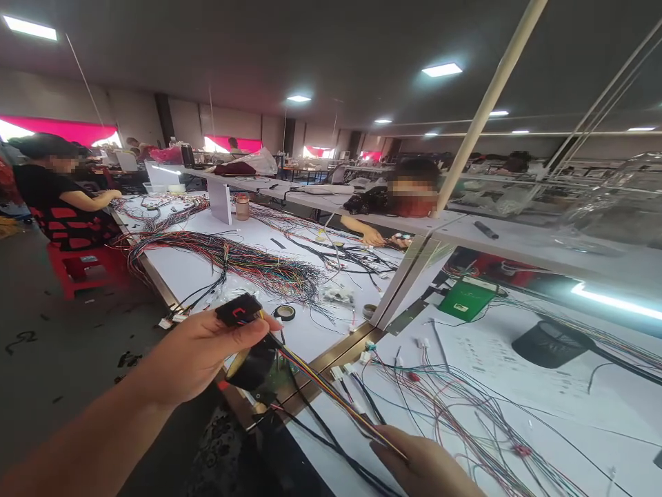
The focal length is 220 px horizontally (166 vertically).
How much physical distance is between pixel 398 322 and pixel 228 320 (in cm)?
57.0

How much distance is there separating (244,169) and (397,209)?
834mm

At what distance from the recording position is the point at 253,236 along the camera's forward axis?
1.041 m

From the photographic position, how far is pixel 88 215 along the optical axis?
3.581 feet

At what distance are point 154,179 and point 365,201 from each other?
82.84 inches

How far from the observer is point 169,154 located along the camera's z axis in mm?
1196

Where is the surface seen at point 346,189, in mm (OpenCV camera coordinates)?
(43, -246, 704)

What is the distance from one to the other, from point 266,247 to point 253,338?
2.600ft

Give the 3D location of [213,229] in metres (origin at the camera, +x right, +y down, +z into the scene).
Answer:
(-0.624, -0.134, 1.059)

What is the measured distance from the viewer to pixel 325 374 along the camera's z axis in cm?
44.4

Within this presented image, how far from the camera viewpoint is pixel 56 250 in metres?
1.089

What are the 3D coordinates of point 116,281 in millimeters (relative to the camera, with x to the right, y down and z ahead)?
(-1655, 345, 1398)

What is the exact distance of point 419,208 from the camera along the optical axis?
0.508m

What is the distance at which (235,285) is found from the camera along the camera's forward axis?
22.88 inches

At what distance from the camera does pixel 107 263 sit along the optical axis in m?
1.304

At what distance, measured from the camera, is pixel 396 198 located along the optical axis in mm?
501
